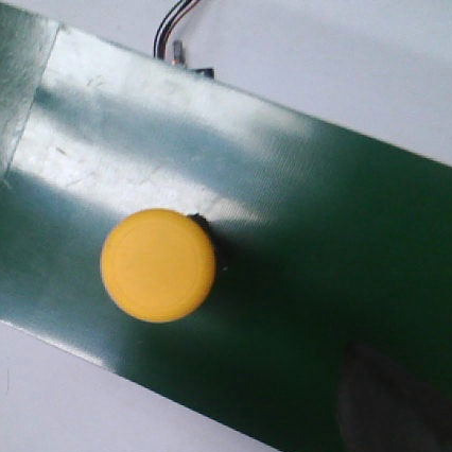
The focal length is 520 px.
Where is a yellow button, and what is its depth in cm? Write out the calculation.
Position in the image: (158, 259)
Endpoints: (101, 265), (215, 265)
Span in pixels = 215 - 101 = 114 px
Actual span ≈ 3.2 cm
Depth = focal length * actual span / span in pixels = 520 * 3.2 / 114 = 14.6 cm
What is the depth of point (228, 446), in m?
0.31
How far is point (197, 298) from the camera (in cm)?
14.1
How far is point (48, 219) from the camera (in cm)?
24.9
